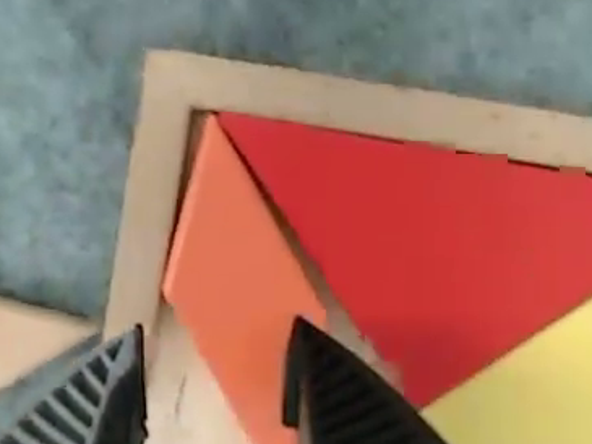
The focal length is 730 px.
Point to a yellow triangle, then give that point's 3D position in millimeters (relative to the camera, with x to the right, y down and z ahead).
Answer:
[587, 412], at (58, 38, 152)

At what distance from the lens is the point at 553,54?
0.517 feet

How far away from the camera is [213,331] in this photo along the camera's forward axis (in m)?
0.145

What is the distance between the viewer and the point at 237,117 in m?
0.147

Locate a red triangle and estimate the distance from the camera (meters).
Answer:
[450, 242], 0.150 meters

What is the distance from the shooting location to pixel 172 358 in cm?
15.2

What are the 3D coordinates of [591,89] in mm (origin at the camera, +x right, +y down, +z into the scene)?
(59, -27, 158)

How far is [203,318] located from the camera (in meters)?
0.145

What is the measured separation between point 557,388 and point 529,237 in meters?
0.031

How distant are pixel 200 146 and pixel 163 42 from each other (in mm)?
24

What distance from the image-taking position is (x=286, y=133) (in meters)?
0.148

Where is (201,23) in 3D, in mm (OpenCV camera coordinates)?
(-20, -41, 153)

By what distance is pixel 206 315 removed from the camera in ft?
0.475

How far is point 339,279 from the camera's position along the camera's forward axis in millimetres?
148

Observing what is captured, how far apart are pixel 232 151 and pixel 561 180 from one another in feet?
0.212

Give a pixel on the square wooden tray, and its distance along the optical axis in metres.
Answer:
(138,201), 0.148 metres

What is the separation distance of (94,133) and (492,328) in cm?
9.0
